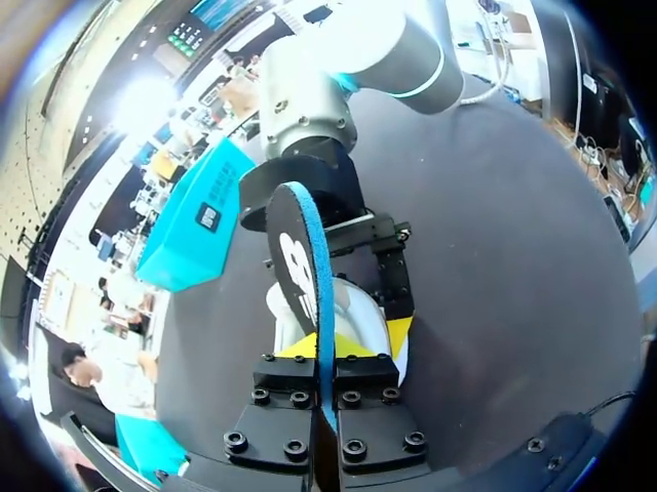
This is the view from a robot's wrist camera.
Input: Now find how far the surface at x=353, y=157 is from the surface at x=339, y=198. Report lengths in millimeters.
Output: 257 mm
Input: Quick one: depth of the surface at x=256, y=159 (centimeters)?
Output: 62.0 cm
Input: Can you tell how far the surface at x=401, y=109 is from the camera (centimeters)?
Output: 35.1 cm
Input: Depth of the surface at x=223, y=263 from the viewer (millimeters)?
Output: 412 mm
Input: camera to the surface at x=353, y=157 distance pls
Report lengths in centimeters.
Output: 35.1 cm
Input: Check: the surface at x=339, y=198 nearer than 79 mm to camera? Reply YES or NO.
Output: NO
